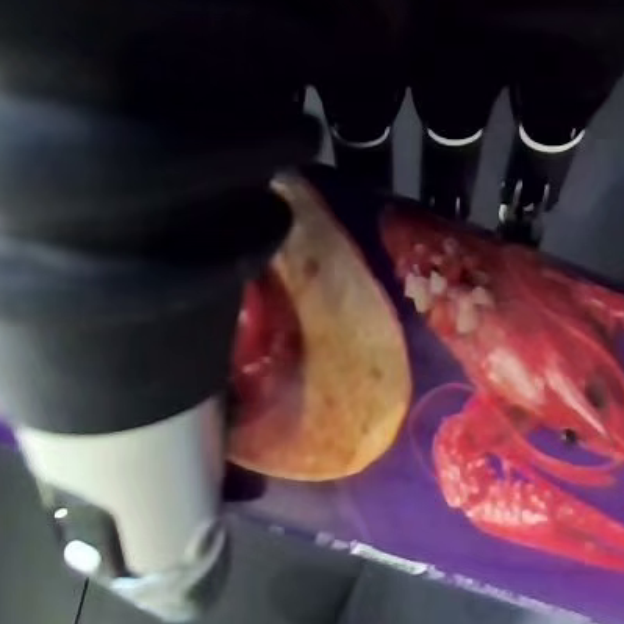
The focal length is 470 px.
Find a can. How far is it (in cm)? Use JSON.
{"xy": [469, 415], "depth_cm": 8.7}
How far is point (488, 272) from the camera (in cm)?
9.0
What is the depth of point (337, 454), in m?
0.085
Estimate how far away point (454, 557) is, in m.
0.090
